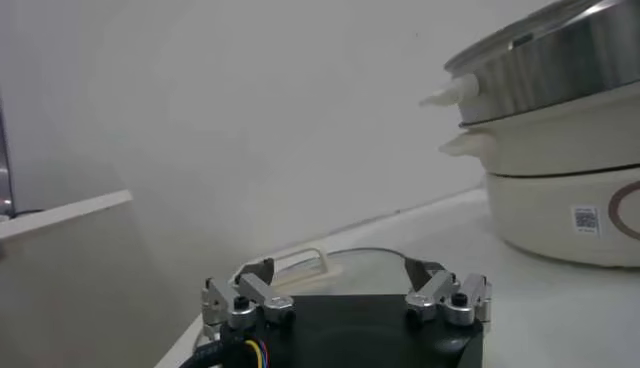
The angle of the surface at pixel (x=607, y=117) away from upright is 2°.
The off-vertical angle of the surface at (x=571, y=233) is 1°.
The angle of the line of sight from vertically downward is 85°.
